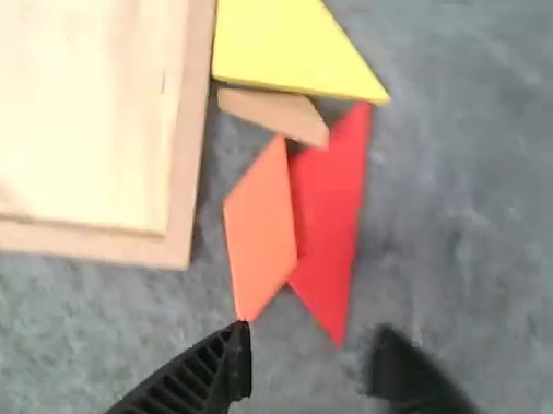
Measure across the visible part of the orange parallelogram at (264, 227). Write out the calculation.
True size ≈ 2.7 cm
Opposite edges: (224, 232), (294, 225)
Size in the image = √((294 − 224)² + (232 − 225)²) = 70 px
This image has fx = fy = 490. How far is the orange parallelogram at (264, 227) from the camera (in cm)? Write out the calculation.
Depth = focal length × true size / size in the image = 490 × 2.7 / 70 = 18.9 cm
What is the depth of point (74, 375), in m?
0.194
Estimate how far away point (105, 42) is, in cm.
18.2
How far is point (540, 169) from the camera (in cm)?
21.1
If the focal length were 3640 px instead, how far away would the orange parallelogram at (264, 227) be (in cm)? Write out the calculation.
Depth = focal length × true size / size in the image = 3640 × 2.7 / 70 = 140.4 cm
